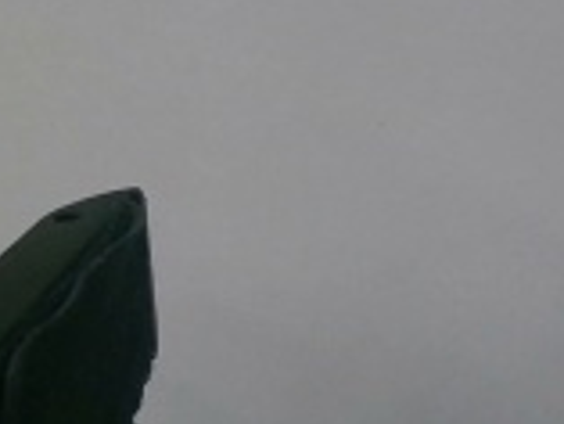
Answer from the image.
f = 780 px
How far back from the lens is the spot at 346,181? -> approximately 182 mm
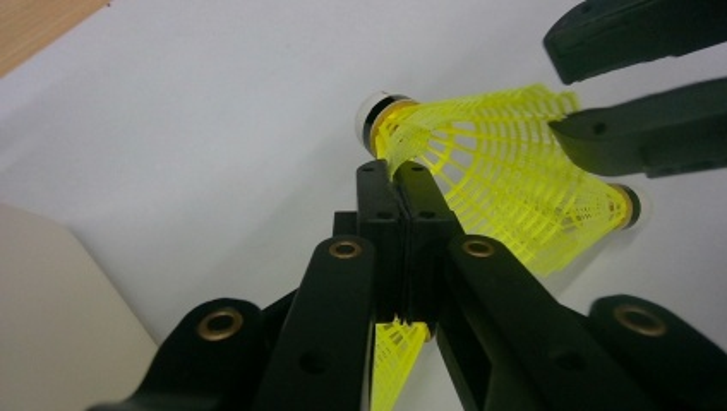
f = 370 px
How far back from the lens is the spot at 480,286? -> approximately 66 mm
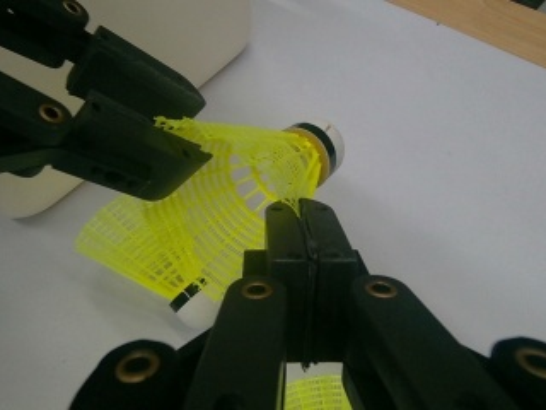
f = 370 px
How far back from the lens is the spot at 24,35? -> approximately 124 mm
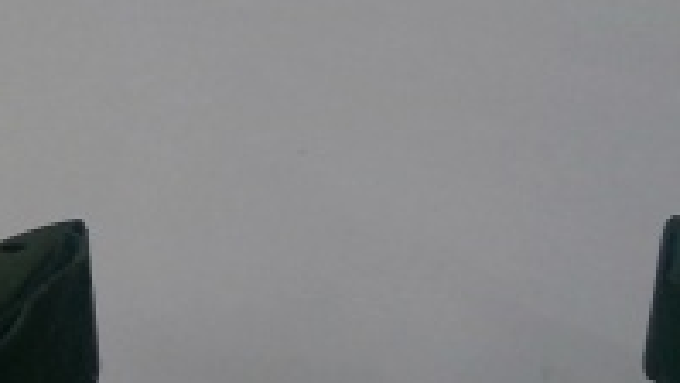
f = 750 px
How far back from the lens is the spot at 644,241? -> approximately 169 mm
